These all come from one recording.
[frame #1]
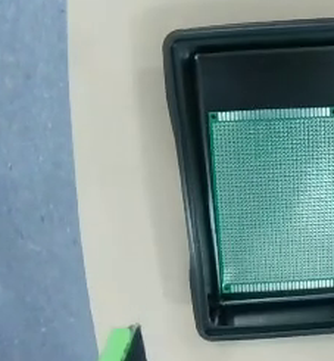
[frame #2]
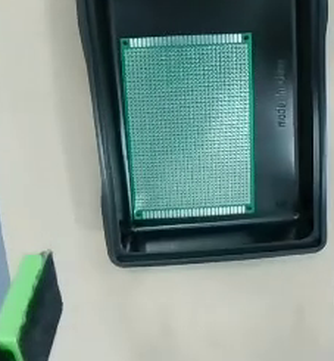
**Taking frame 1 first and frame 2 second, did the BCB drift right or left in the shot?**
left

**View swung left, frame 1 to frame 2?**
no

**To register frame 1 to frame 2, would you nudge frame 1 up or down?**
up

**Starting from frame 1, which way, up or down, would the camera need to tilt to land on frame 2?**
down

